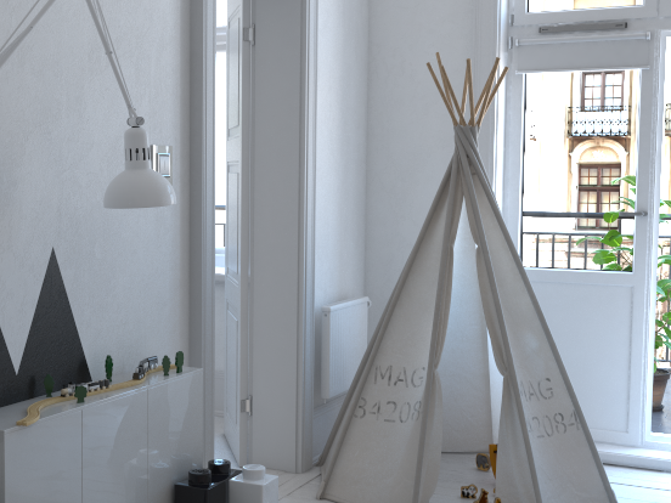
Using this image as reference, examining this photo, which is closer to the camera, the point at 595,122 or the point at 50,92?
the point at 50,92

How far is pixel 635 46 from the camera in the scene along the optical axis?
4779 millimetres

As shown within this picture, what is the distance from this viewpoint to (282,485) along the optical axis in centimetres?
430

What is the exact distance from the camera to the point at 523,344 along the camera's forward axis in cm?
418

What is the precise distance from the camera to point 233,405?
473 cm

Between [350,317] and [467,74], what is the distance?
117cm

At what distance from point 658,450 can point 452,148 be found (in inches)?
62.9

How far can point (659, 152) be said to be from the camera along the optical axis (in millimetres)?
4821

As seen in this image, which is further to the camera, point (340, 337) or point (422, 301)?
point (340, 337)

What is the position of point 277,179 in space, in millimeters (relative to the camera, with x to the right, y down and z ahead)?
(-239, -297, 4437)

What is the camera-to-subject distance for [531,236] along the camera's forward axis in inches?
198

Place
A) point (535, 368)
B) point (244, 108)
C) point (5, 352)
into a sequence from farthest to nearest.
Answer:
point (244, 108) > point (535, 368) > point (5, 352)

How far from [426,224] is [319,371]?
2.91 ft

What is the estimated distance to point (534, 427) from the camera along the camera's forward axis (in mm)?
4061

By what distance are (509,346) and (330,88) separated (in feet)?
4.69

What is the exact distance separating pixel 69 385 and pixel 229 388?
2.05 meters

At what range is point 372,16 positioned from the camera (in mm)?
5107

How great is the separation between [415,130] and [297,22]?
3.09 feet

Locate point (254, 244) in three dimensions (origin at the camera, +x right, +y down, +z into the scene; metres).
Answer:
(-0.34, -0.03, 4.50)

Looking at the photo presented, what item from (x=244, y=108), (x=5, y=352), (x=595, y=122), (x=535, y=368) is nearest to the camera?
(x=5, y=352)

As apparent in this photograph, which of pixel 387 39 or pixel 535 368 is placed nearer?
pixel 535 368

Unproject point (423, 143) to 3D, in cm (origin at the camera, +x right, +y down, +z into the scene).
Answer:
(40, -50, 505)

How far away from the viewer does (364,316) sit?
494cm
